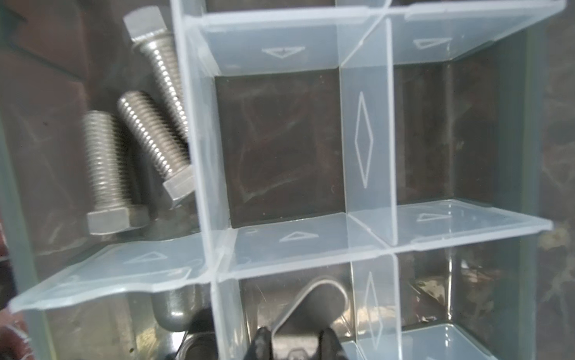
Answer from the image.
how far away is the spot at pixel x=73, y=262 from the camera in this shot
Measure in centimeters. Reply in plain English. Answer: About 11 cm.
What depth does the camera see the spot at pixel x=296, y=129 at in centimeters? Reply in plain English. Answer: 14 cm.
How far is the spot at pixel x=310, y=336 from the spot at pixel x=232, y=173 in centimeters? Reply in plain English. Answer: About 8 cm apart.
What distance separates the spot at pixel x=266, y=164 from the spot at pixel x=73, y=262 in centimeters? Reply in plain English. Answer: ~9 cm
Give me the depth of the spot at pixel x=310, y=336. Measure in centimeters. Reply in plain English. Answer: 9 cm, roughly.
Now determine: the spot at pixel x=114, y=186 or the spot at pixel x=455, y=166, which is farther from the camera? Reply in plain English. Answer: The spot at pixel x=455, y=166 is farther.
